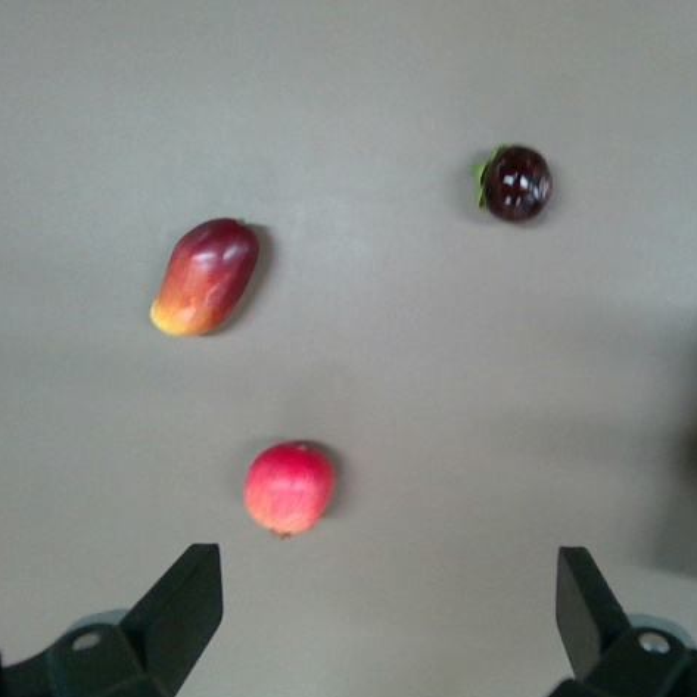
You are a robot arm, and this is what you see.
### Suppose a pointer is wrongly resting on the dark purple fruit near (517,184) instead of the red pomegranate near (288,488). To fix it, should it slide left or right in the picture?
left

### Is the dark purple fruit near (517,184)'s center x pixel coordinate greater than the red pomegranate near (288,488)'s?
yes

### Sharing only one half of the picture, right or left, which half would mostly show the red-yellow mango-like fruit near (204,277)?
left

